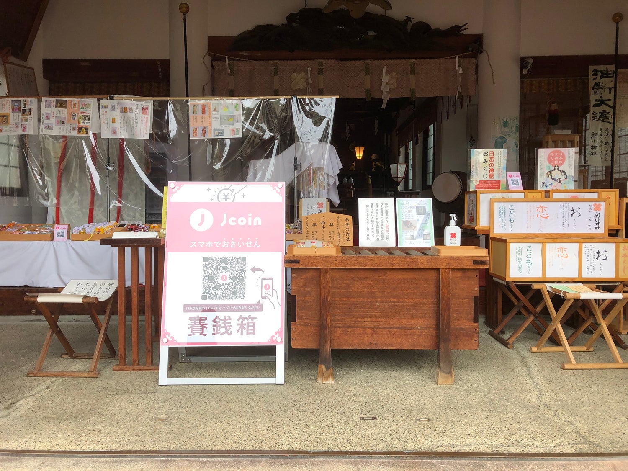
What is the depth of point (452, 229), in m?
3.54
